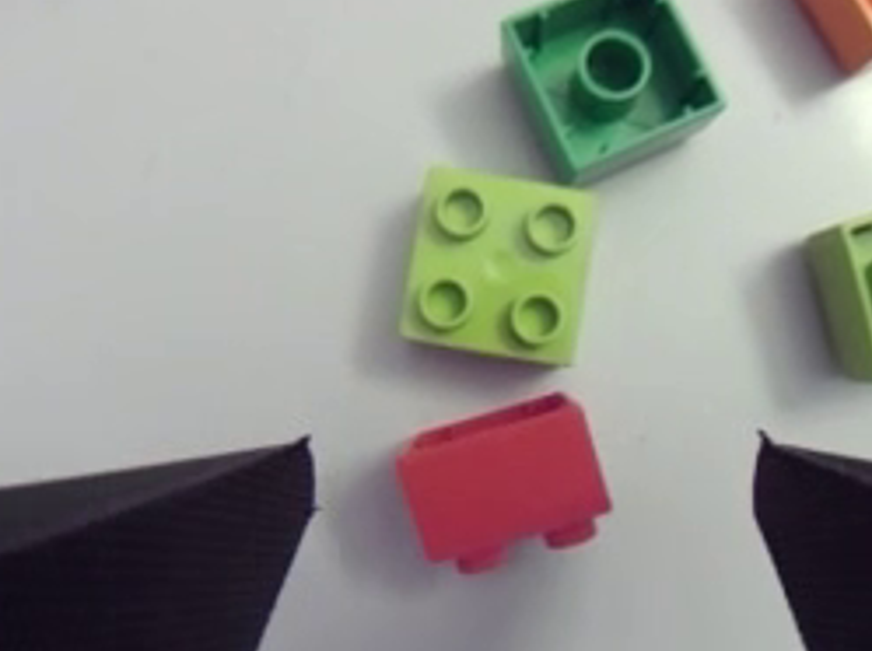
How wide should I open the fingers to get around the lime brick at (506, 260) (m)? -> Roughly 0.031 meters.
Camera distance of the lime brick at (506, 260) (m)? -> Roughly 0.140 meters.
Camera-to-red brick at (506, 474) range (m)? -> Roughly 0.124 meters.
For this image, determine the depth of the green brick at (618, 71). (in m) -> Roughly 0.152 meters.
